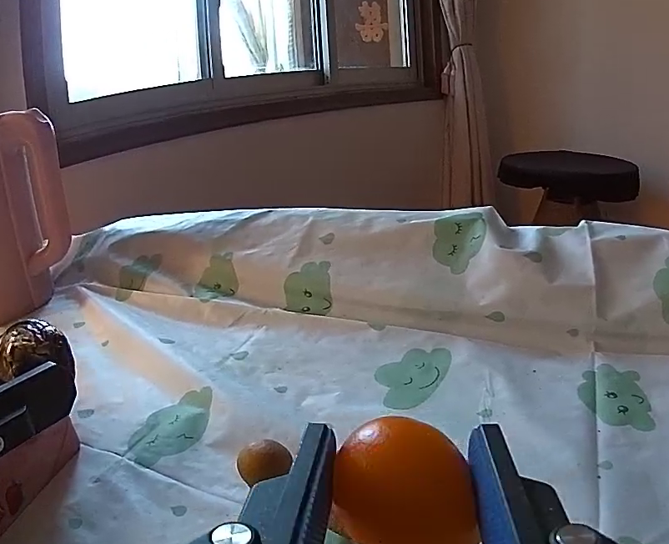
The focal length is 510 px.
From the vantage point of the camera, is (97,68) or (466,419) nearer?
(466,419)

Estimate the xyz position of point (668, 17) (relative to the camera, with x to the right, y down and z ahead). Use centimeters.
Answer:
(141.9, -116.9, 169.8)

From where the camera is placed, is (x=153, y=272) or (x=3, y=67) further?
(x=3, y=67)

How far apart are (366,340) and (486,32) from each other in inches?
94.88

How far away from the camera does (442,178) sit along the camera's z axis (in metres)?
2.355

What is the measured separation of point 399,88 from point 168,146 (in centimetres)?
109.7

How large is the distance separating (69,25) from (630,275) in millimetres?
1411

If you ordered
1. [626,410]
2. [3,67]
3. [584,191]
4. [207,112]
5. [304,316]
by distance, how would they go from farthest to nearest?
[584,191] → [207,112] → [3,67] → [304,316] → [626,410]

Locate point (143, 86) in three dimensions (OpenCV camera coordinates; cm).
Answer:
(-57.1, -54.6, 136.9)

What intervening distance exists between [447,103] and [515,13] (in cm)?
61.2

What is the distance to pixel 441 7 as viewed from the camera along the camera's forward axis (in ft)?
6.807

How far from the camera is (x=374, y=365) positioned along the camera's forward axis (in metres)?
0.323

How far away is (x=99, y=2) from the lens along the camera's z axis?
1.187 meters

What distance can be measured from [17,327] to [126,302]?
0.301 meters

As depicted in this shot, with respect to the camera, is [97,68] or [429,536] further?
[97,68]

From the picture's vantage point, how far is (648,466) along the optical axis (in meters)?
0.197

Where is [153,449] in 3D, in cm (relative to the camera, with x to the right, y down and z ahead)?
(-10.3, 9.6, 26.1)

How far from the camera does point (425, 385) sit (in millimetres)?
294

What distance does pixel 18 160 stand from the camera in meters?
0.451

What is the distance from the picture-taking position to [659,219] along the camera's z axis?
202.0 centimetres

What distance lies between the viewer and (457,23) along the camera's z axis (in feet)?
6.807

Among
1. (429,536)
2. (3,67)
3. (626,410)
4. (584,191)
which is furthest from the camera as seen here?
(584,191)

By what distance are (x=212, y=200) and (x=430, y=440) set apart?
4.812 feet
